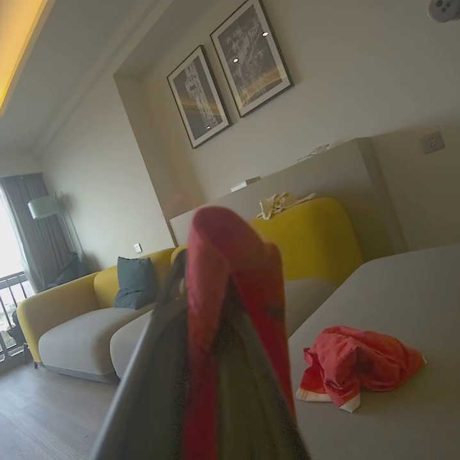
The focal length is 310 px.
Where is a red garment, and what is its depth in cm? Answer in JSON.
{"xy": [351, 367], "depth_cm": 51.0}
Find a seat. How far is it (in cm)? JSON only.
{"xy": [440, 300], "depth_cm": 70.9}
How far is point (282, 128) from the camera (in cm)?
185.4
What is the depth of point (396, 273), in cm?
97.7
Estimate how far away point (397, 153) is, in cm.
149.1
